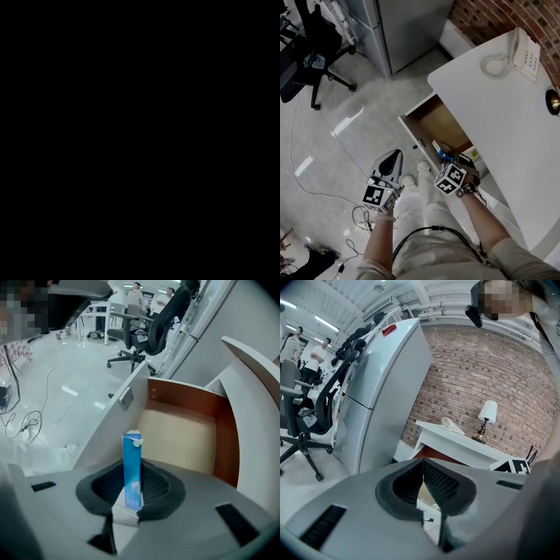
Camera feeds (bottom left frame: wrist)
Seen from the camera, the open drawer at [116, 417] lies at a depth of 0.15 m.
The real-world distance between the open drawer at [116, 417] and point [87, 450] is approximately 0.08 m.
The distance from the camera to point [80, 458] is 0.09 m.
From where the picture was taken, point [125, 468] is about 0.09 m away.
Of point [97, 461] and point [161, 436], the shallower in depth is point [97, 461].
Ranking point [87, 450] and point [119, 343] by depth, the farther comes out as point [119, 343].
